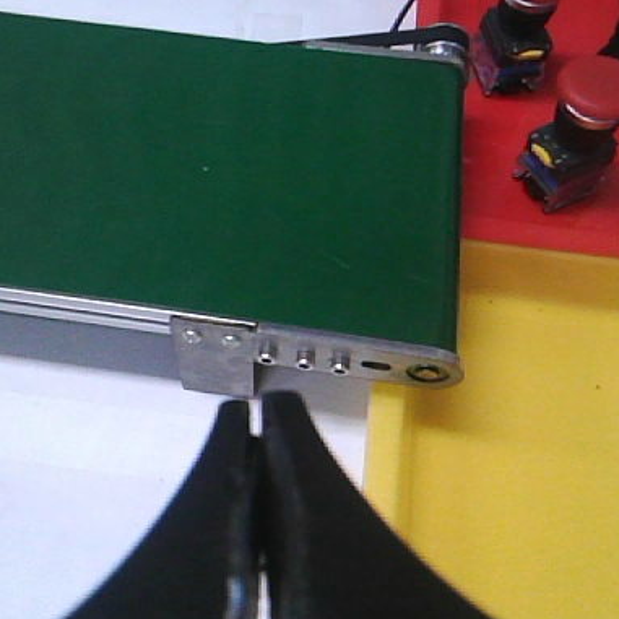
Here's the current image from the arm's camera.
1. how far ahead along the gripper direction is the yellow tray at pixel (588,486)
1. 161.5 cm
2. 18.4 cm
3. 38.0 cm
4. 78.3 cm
2
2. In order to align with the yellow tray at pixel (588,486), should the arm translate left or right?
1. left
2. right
2
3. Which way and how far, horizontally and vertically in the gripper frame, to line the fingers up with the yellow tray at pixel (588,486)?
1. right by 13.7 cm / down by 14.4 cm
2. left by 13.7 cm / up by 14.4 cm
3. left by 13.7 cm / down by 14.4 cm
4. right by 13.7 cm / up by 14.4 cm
1
